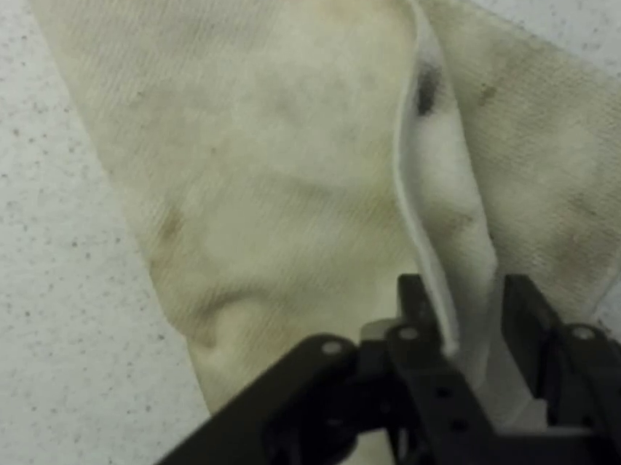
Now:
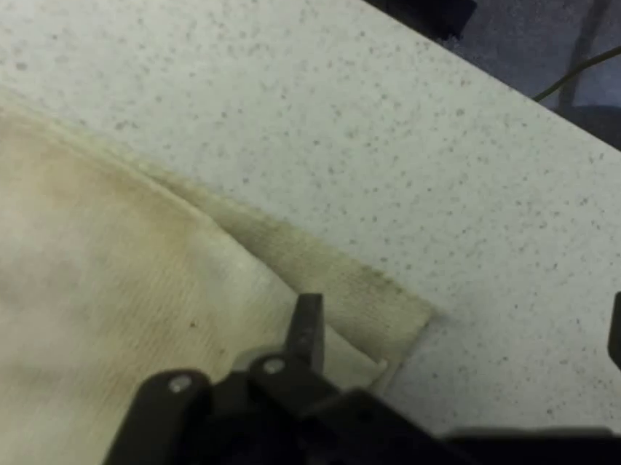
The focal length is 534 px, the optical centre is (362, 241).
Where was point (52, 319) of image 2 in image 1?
[326, 136]
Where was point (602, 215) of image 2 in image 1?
out of view
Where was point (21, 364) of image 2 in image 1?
[300, 178]
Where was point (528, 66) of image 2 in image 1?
out of view
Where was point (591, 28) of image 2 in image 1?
out of view
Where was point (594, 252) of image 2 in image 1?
out of view
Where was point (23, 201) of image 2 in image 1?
[307, 20]
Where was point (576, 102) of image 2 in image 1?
out of view
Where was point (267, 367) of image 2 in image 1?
on the gripper
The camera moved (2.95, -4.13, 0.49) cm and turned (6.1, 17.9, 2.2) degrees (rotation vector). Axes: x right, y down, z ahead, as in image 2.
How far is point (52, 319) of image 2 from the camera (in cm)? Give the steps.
Same point in image 1: (326, 136)
Lens distortion: small
Without the rotation = (326, 136) rotated by (-6.1, -17.9, -2.2) degrees = (148, 194)
Parallax in y = 194 - 319 = -125 px
Pixels from centre = 194 - 241 = -47 px
Depth = (focal length · move down - pixels from centre · move ahead) / parallax = (534 · (-4.13) - (-47) · 0.49) / (-125) = (-2205.42 - (-23.03)) / (-125) = -2182.39 / (-125) = 17.5 cm
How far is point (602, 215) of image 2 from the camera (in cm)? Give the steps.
Same point in image 1: out of view, so can't triangulate
Depth ≈ 22.4 cm
